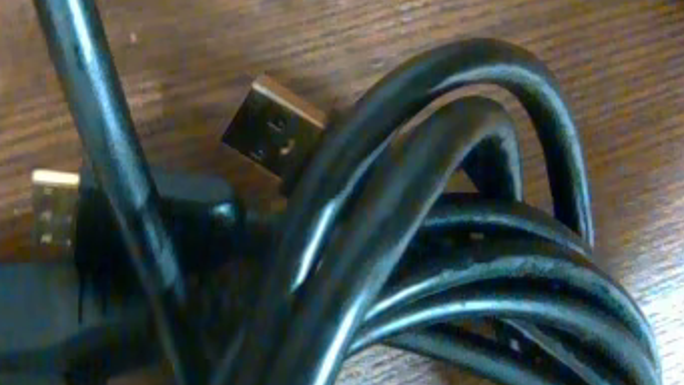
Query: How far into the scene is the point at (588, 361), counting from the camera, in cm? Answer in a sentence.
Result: The point at (588, 361) appears at a camera distance of 11.2 centimetres.
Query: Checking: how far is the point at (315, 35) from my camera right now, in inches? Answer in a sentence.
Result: From the lens, the point at (315, 35) is about 4.9 inches away.
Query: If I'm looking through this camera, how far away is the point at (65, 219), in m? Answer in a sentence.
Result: The point at (65, 219) is at a depth of 0.097 metres.
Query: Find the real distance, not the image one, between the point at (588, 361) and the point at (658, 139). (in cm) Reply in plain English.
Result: Straight-line distance, the point at (588, 361) to the point at (658, 139): 6.8 centimetres.
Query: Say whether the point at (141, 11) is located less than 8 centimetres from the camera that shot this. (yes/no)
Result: No
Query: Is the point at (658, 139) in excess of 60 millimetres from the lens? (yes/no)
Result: Yes
